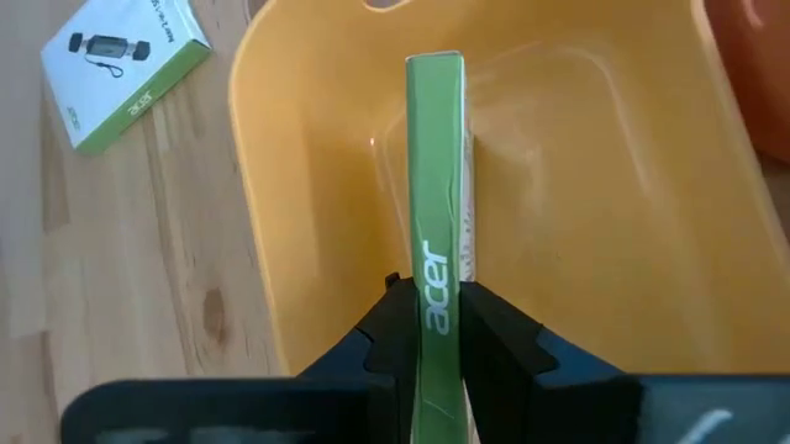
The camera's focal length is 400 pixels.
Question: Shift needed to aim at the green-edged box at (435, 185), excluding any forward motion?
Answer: 0.3 centimetres to the left and 3.2 centimetres up

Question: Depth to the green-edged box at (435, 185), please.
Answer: about 9.0 centimetres

